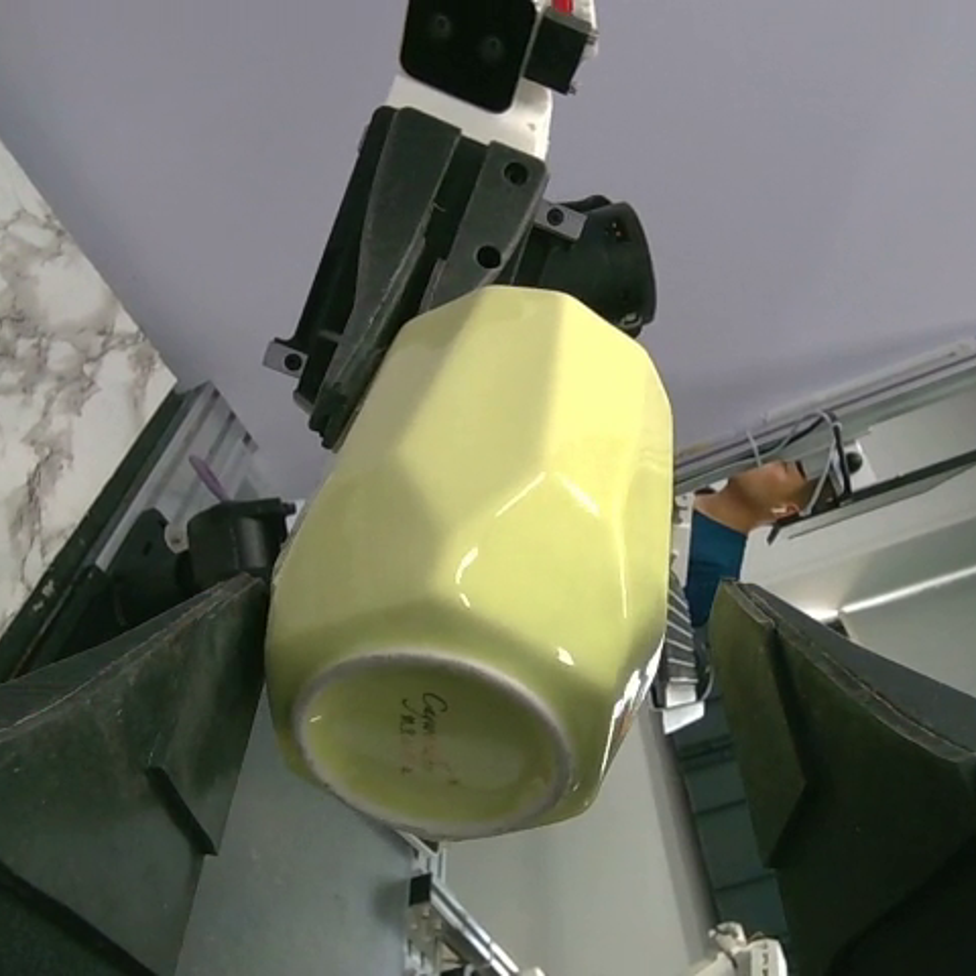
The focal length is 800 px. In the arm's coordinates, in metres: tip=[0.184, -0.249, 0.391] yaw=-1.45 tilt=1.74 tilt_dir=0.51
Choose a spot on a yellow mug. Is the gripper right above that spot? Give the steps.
Yellow mug: at (470, 600)
Going straight down, the gripper lands at: (489, 598)
Error right in the image ≈ -0.014 m
Error up in the image ≈ -0.024 m
Image right, in the arm's axes = (cos(yaw), sin(yaw)) = (cos(-1.45), sin(-1.45)) = (0.121, -0.993)
Image up, in the arm's axes = (-sin(yaw), cos(yaw)) = (0.993, 0.121)
Move = error right × image right + error up × image up = -0.014 × (0.121, -0.993) + (-0.024) × (0.993, 0.121) = (-0.026, 0.011) m
New position = tip + move = (0.184, -0.249) + (-0.026, 0.011) = (0.158, -0.238) m
Distance to move = √((-0.026)² + 0.011²) = 0.028 m
Lined up (within 0.02 m)? 0.028 ≥ 0.02, so no
